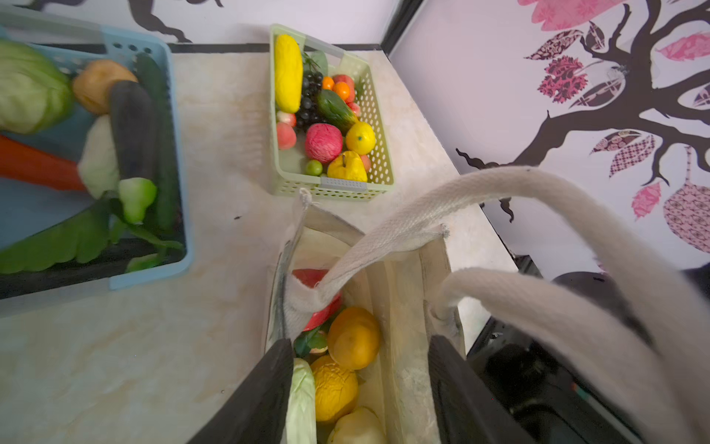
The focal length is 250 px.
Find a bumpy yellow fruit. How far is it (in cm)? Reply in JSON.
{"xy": [334, 387], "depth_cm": 28.6}
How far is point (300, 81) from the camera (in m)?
0.430
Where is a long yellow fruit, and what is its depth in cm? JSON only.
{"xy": [287, 73], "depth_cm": 41.2}
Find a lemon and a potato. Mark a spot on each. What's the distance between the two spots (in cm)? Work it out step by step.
Lemon: pixel (361, 137), depth ≈ 42.1 cm
Potato: pixel (100, 82), depth ≈ 28.0 cm
Offset across the image ≈ 29.8 cm
Depth offset = 42.1 − 28.0 = 14.1 cm
Total distance = √(offset across the image² + depth offset²) = √(29.8² + 14.1²) = 33.0 cm
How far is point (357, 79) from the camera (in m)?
0.554
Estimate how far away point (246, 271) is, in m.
0.351
